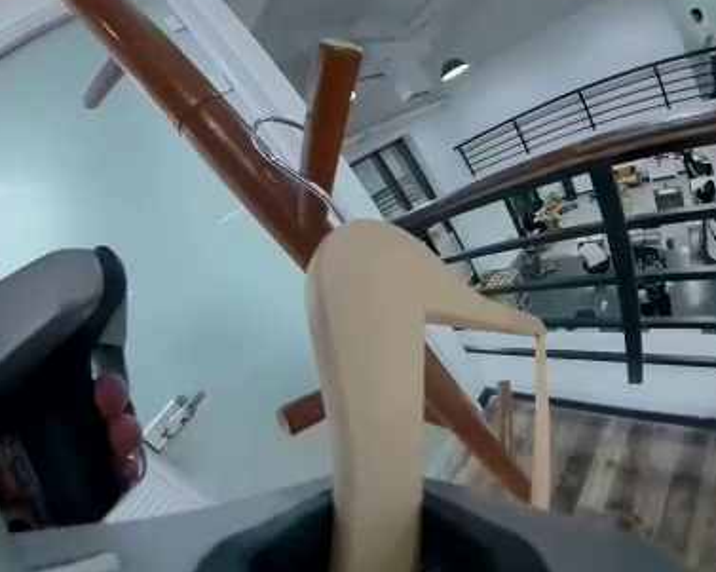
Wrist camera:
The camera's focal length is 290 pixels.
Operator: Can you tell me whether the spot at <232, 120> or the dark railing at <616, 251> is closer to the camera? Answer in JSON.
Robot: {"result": "spot at <232, 120>"}
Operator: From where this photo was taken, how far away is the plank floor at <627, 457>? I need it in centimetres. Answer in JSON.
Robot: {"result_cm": 68.1}
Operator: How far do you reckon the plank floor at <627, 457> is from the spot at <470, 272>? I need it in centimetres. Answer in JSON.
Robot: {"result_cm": 642.3}
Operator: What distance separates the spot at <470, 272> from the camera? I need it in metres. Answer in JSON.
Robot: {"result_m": 6.789}
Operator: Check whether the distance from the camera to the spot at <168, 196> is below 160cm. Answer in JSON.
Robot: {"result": true}
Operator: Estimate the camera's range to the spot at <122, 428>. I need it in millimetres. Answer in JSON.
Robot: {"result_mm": 88}
